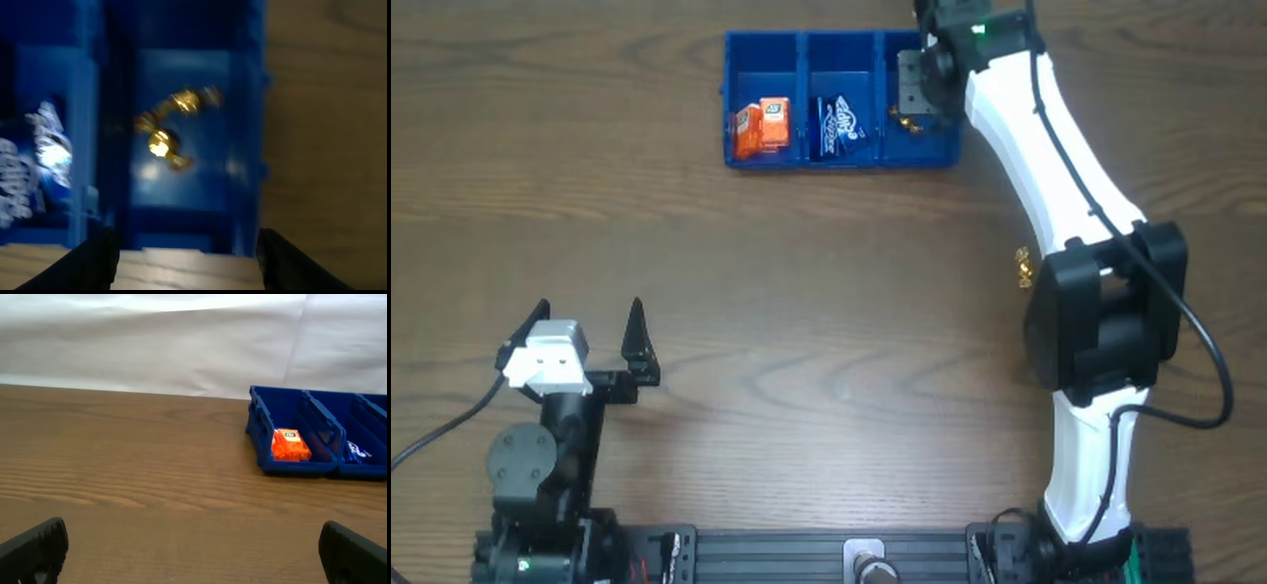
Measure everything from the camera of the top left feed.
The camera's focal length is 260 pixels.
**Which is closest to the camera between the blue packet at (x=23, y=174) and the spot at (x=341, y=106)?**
The blue packet at (x=23, y=174) is in front.

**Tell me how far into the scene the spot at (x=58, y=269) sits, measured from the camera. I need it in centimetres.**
The camera is 6.3 cm from the spot at (x=58, y=269).

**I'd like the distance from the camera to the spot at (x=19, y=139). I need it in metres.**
Roughly 0.189 m.

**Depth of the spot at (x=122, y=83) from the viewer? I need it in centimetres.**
Somewhere near 19.4 cm.

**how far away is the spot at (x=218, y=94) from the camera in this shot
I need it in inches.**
Its depth is about 9.0 in.

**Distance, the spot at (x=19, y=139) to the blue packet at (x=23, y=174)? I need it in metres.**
Roughly 0.026 m.

